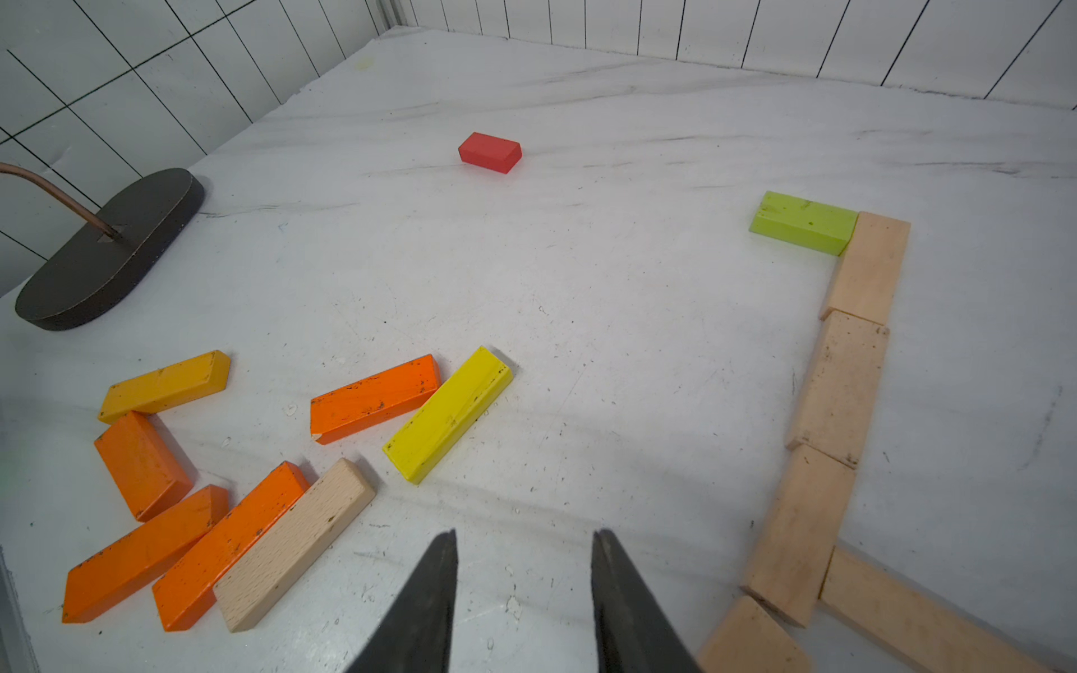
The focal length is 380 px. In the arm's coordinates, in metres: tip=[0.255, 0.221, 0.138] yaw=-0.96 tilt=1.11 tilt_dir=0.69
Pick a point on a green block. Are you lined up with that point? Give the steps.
Green block: at (804, 222)
Going straight down, the gripper lands at: (562, 594)
Offset right in the picture ≈ 0.186 m
Offset up in the picture ≈ 0.206 m
Picture right, in the arm's axes = (cos(yaw), sin(yaw)) = (cos(-0.96), sin(-0.96)) = (0.574, -0.819)
Picture up, in the arm's axes = (-sin(yaw), cos(yaw)) = (0.819, 0.574)
Move = offset right × picture right + offset up × picture up = 0.186 × (0.574, -0.819) + 0.206 × (0.819, 0.574) = (0.275, -0.034) m
New position = tip + move = (0.255, 0.221) + (0.275, -0.034) = (0.530, 0.187) m
Distance to move = √(0.275² + (-0.034)²) = 0.277 m
Lined up (within 0.02 m)? 0.277 ≥ 0.02, so no
